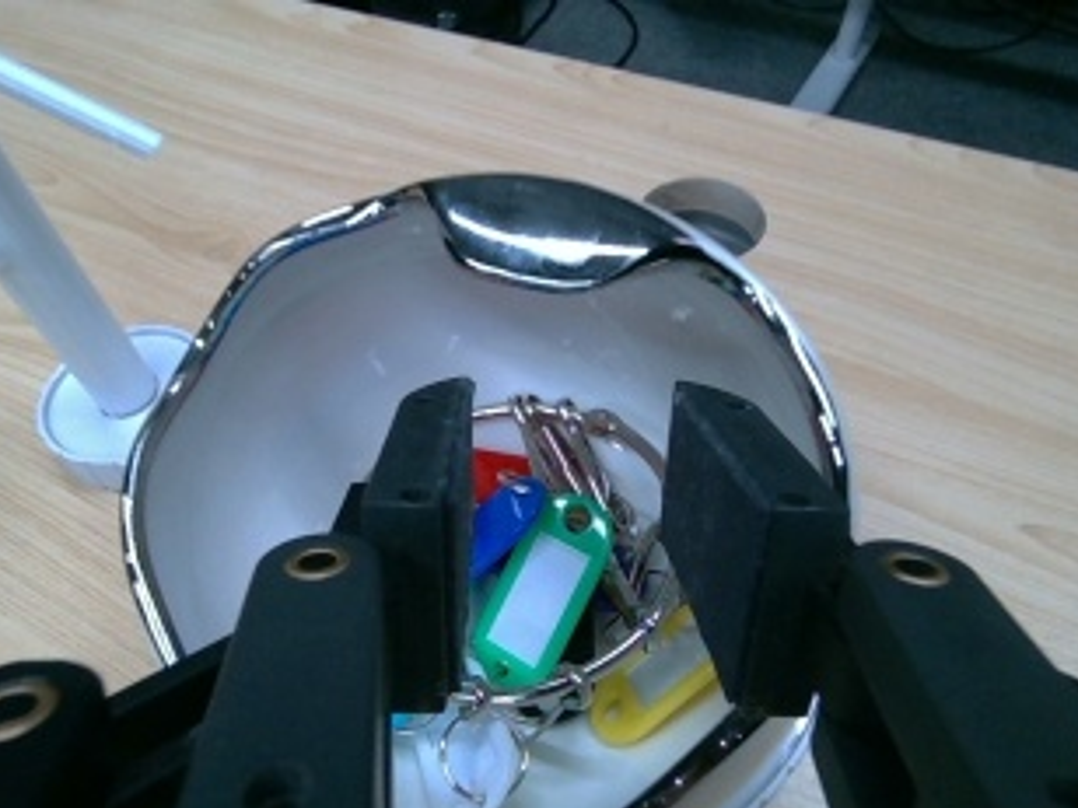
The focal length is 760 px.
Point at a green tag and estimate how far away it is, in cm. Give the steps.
Pixel: (558, 557)
Endpoints: (497, 684), (591, 497)
Size in pixels = √((591 − 497)² + (684 − 497)²) = 209 px
True size ≈ 4.7 cm
Distance = focal length × true size ÷ size in pixels = 760 × 4.7 ÷ 209 = 17.1 cm
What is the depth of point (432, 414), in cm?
9.5
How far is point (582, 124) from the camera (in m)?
0.338
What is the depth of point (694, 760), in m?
0.108
